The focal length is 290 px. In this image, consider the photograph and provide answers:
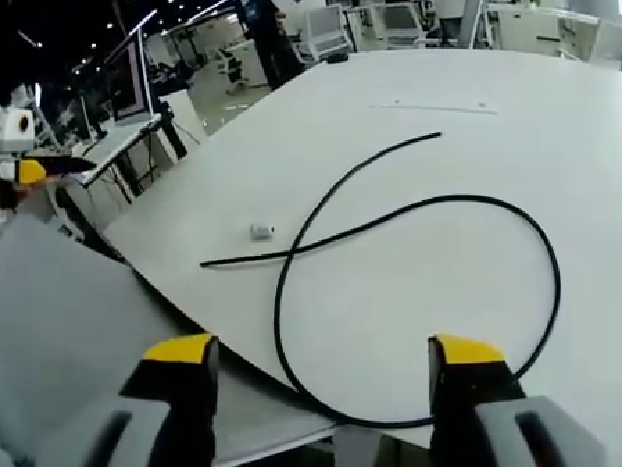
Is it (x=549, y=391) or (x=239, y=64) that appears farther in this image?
(x=239, y=64)

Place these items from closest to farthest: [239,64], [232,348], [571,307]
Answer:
[571,307]
[232,348]
[239,64]

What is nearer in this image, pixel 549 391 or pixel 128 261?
pixel 549 391

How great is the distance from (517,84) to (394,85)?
0.334 m

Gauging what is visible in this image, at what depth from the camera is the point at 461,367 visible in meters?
0.073

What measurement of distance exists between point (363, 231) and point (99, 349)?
1.094ft

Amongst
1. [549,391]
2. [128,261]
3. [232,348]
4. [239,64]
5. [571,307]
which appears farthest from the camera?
[239,64]

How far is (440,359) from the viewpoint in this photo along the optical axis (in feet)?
0.266

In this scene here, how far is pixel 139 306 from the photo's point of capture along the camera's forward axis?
372 mm

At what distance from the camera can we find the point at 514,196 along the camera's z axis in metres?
0.310

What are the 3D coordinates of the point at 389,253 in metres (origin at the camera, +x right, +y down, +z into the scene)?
(0.087, 0.023, 0.320)

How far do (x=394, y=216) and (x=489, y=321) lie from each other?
17.8cm

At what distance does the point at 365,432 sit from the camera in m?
0.196

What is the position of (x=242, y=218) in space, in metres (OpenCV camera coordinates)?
(-0.108, -0.022, 0.451)

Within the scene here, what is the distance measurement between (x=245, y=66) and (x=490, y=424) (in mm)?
4664

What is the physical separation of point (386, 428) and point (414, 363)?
0.208 ft

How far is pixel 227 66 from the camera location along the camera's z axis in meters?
3.841

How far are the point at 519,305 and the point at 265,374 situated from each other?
0.834ft

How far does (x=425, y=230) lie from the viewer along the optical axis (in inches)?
12.83

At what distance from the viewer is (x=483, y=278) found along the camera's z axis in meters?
0.256

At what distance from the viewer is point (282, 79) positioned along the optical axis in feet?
11.148

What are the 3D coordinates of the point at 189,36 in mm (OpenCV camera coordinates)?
(-2455, -3756, 4415)
